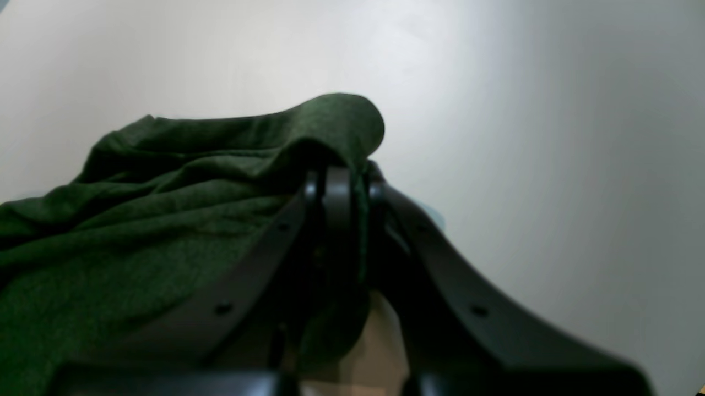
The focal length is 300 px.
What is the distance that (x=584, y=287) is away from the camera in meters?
0.115

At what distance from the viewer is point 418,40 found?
5.98 inches

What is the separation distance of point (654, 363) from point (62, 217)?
25.6cm

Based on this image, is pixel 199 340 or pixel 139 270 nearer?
pixel 199 340

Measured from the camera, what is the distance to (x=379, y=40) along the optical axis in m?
0.156

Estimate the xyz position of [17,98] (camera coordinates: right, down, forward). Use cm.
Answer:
(-22.4, -6.7, 19.7)

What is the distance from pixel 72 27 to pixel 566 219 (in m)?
0.316

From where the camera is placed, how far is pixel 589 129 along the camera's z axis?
0.417 feet

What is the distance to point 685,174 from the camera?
11.7cm

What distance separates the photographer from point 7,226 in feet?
0.481

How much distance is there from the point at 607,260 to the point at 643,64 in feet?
0.289

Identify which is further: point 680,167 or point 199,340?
point 680,167

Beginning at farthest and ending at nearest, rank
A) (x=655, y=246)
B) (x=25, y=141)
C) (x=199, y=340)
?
(x=25, y=141)
(x=655, y=246)
(x=199, y=340)

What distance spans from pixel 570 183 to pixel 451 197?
48 millimetres

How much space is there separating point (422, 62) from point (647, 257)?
12.4 centimetres

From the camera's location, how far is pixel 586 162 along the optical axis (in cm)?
12.4

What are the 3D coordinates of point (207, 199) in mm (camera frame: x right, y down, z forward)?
(-65, 0, 136)

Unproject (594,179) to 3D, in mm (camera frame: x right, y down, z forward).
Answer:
(99, -8, 122)

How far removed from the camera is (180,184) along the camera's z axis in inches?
5.58

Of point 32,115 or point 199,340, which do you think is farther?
point 32,115

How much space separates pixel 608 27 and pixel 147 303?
0.779ft

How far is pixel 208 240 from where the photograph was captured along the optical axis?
13.1 cm

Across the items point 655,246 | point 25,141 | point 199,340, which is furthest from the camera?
point 25,141
